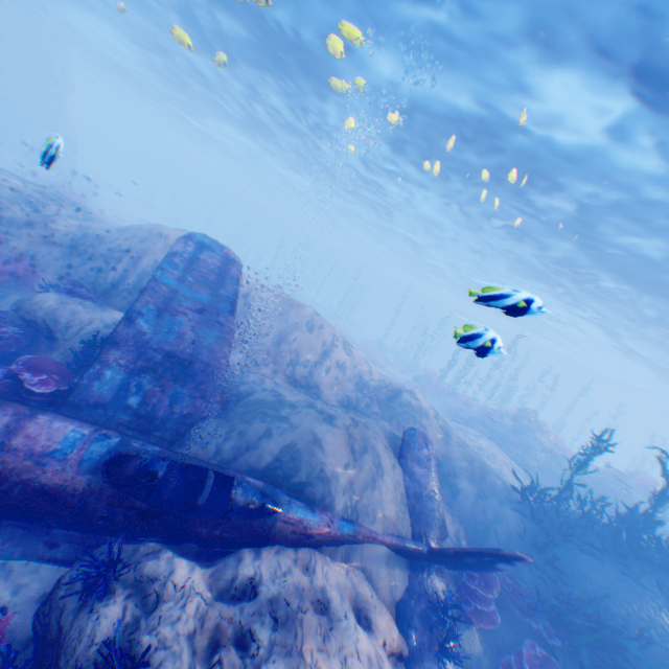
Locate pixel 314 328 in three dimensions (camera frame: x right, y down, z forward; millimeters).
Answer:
(-708, -200, 11617)

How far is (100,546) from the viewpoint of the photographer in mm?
4965

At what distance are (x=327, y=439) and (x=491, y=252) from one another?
2532cm

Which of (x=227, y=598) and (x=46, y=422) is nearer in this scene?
(x=227, y=598)

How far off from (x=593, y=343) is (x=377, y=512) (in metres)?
42.0

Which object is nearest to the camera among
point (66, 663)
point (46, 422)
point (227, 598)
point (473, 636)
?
point (66, 663)

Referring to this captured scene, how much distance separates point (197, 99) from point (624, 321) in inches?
1605

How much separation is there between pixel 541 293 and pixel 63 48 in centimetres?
5322

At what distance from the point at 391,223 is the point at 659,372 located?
31253 millimetres

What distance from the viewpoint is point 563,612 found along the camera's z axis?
7.89m

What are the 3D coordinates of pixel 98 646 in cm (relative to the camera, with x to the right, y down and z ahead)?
(-243, 321, 344)

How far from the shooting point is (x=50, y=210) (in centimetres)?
1226

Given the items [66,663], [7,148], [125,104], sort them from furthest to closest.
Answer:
[125,104], [7,148], [66,663]

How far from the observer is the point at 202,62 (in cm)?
2206

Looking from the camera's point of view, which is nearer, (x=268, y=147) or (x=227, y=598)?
(x=227, y=598)

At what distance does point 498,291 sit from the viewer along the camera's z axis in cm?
351

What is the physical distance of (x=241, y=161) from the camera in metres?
47.8

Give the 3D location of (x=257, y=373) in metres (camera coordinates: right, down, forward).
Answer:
(-2.12, 1.08, 9.23)

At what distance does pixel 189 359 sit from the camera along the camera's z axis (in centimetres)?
747

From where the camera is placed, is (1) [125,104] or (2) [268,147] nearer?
(2) [268,147]

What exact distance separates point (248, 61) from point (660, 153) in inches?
765

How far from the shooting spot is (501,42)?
9438mm

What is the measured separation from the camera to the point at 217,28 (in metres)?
17.0
